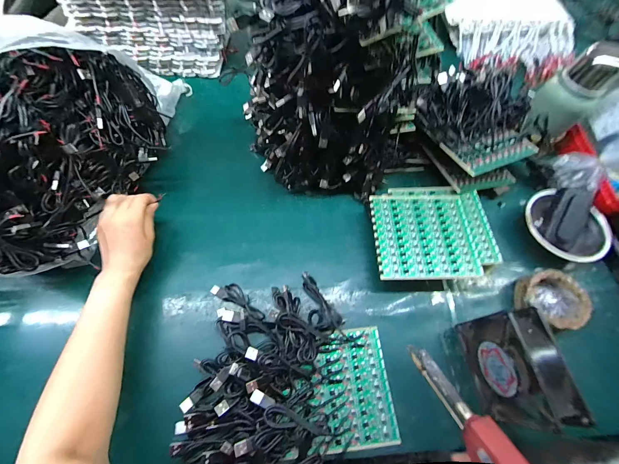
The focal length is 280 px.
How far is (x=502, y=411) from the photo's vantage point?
0.36 m

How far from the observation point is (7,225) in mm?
346

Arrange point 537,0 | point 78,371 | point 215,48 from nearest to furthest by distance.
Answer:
1. point 78,371
2. point 215,48
3. point 537,0

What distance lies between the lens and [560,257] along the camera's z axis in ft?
1.51

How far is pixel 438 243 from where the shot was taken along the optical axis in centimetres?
44.0

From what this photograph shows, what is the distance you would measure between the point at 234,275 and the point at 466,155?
42.4 cm

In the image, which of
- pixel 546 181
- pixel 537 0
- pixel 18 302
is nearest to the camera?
pixel 18 302

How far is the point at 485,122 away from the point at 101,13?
736 millimetres

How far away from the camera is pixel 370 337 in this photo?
16.27 inches

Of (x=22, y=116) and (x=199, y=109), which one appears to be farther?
(x=199, y=109)

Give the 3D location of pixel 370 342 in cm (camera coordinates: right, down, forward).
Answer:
(8.9, 16.1, 41.1)

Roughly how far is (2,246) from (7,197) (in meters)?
0.06

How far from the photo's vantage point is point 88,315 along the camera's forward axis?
1.114 feet

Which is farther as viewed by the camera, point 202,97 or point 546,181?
point 202,97

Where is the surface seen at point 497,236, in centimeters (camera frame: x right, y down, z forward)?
(35.4, 0.8, 52.9)

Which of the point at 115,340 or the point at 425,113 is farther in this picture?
the point at 425,113

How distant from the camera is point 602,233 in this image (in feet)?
1.57

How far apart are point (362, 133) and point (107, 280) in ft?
1.36

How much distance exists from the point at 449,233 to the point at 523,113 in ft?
0.82

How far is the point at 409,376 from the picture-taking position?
0.40 metres

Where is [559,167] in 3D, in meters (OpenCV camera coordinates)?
(0.468, -0.120, 0.525)

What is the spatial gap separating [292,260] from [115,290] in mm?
246

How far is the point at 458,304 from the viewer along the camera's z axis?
44.5cm
